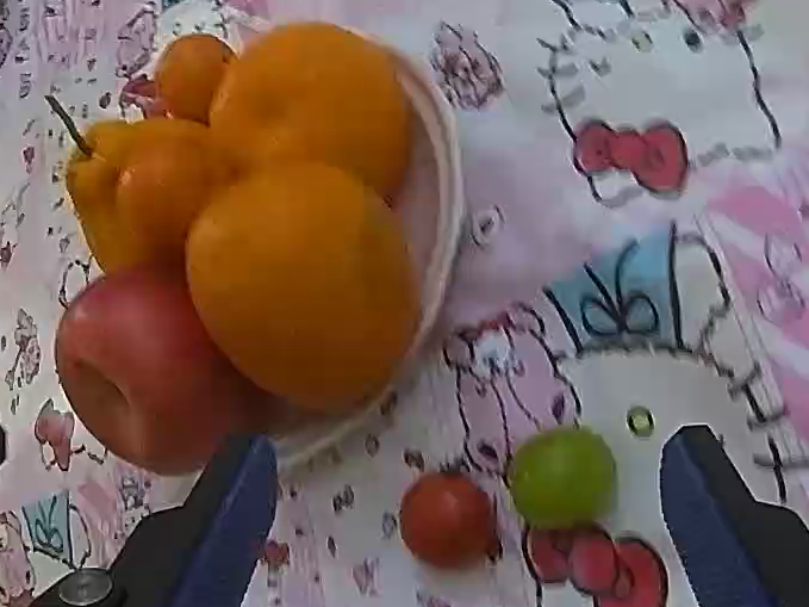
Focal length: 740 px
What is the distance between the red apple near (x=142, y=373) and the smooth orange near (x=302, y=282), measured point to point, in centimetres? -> 7 centimetres
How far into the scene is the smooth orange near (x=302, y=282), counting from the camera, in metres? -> 0.21 metres, roughly.
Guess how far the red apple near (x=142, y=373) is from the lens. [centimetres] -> Roughly 23 centimetres from the viewpoint.
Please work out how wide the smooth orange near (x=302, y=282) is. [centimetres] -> I'd say 7 centimetres.
